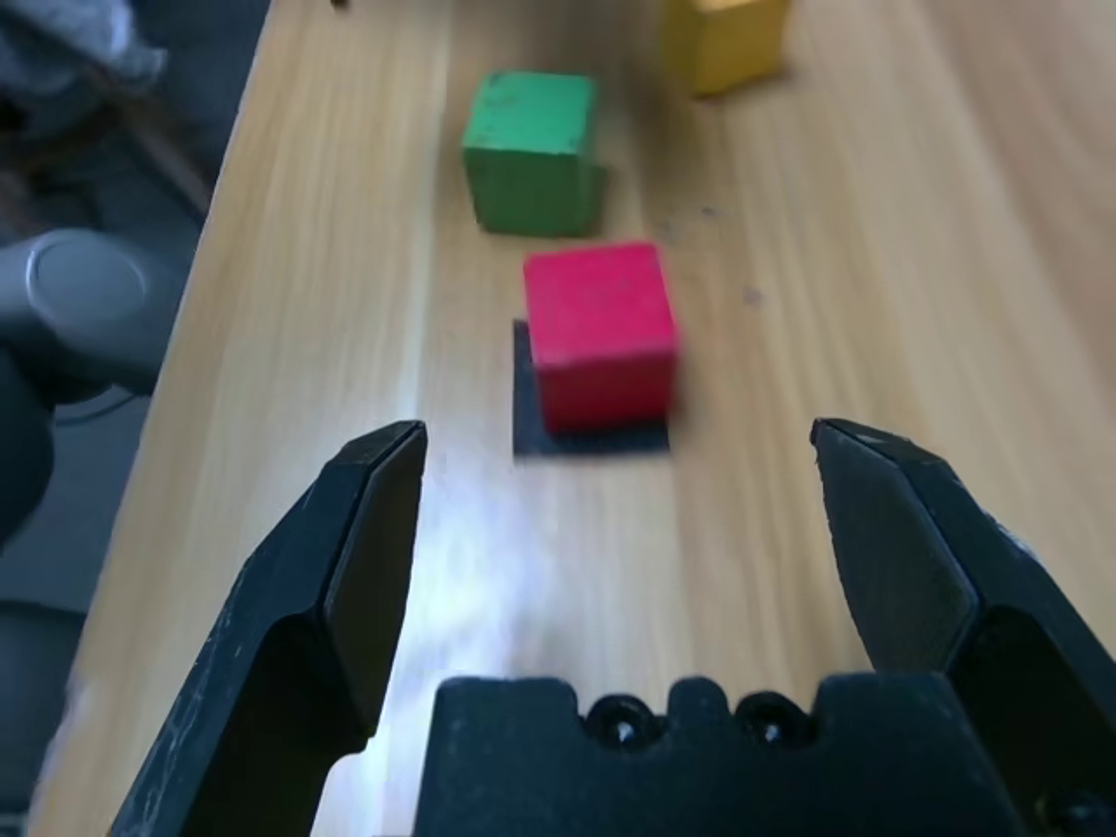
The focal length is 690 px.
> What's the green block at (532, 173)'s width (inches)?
1.7in.
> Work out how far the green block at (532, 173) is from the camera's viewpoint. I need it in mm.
238mm.
